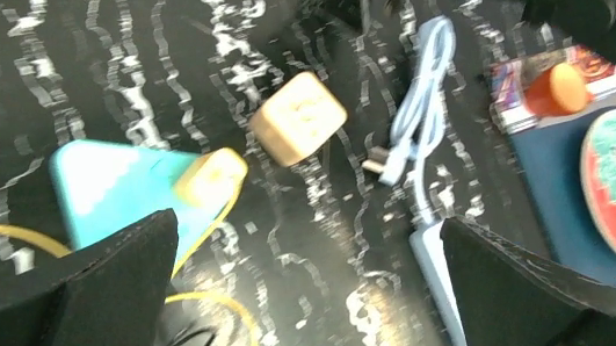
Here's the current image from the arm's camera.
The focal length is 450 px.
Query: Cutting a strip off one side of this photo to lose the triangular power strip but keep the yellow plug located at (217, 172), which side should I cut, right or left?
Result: left
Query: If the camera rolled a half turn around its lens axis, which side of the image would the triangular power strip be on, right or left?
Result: right
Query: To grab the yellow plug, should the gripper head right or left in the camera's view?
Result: left
